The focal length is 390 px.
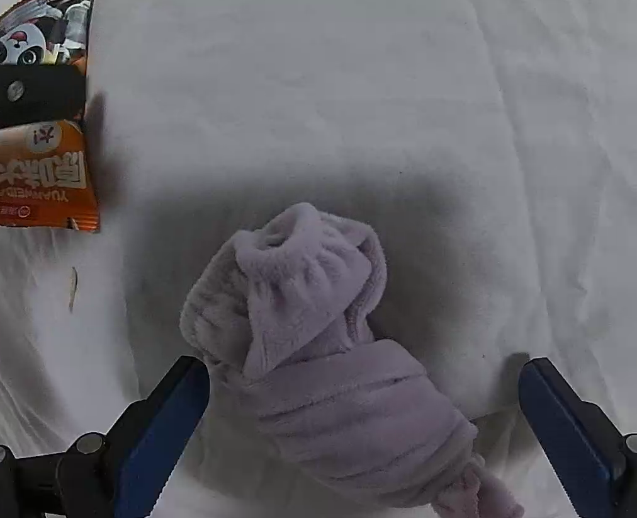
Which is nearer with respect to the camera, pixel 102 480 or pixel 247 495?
pixel 102 480

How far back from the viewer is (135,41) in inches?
3.99

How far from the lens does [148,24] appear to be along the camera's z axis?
99 mm

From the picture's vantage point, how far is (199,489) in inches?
4.90

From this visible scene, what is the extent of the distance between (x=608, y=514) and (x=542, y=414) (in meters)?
0.039

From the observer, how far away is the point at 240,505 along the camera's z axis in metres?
0.121

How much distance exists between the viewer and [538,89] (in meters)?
0.079

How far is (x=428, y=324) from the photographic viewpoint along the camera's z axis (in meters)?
0.100

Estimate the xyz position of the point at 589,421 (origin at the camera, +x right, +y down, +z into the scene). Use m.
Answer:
(0.061, 0.039, 0.068)

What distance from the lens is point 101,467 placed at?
64 millimetres

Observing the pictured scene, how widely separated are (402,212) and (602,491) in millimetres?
81

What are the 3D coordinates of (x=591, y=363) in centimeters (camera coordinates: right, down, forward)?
(8.0, 3.2, 9.1)

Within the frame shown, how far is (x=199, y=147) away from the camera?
10.3 cm

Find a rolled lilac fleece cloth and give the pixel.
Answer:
(328, 364)

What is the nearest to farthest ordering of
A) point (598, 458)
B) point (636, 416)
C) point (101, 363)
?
point (598, 458)
point (636, 416)
point (101, 363)

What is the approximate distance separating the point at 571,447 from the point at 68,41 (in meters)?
0.194
